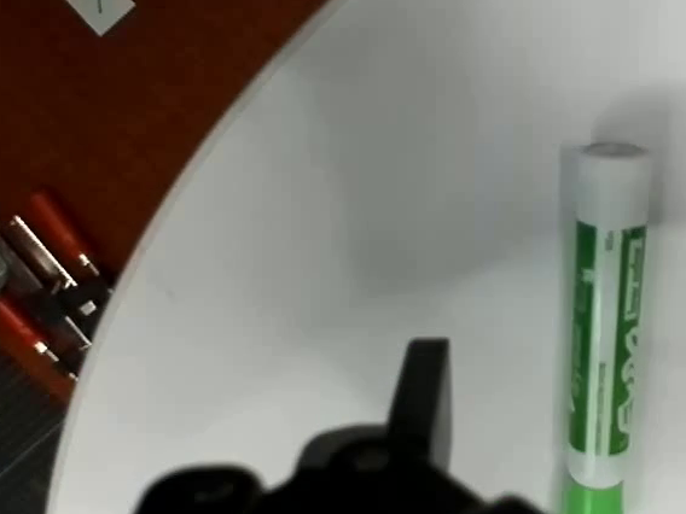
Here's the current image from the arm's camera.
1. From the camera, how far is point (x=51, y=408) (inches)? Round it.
44 in.
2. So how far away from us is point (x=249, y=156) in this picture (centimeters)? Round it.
23 cm.
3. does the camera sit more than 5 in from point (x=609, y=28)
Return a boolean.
True
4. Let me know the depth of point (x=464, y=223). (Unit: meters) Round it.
0.23 m.
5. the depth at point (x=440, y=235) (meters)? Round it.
0.23 m.
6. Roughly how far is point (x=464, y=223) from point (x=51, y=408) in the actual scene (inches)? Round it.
38 in.
